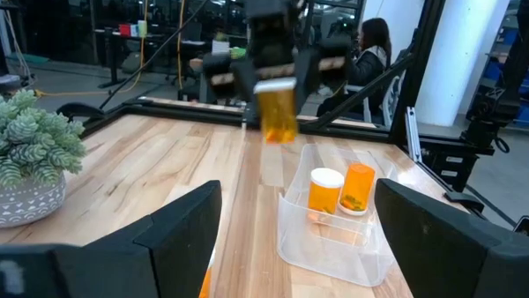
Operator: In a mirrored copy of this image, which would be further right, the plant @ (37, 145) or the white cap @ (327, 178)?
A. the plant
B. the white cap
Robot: A
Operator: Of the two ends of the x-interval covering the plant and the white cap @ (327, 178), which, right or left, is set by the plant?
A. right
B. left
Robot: B
